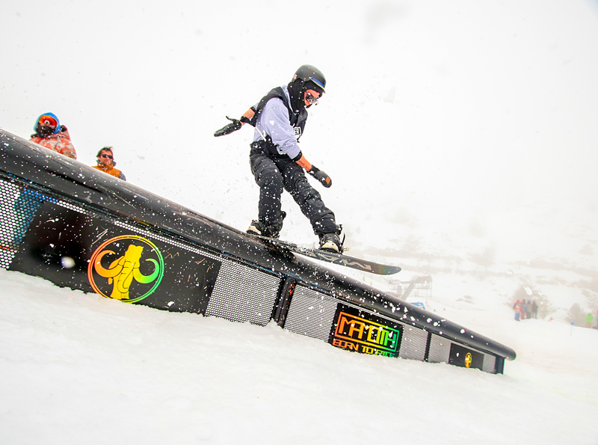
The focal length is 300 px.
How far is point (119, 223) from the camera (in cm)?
177.2
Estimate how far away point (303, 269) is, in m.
2.279
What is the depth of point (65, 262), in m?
1.668
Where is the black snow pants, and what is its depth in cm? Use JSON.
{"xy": [291, 182], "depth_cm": 251.8}
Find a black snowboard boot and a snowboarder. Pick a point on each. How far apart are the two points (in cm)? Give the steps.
Black snowboard boot: pixel (264, 228), depth ≈ 240.6 cm
Snowboarder: pixel (287, 158), depth ≈ 255.9 cm
Difference across the image ≈ 61.5 cm
Depth difference = 255.9 - 240.6 = 15.3 cm
Total distance = √(difference across the image² + depth difference²) = √(61.5² + 15.3²) = 63.4 cm
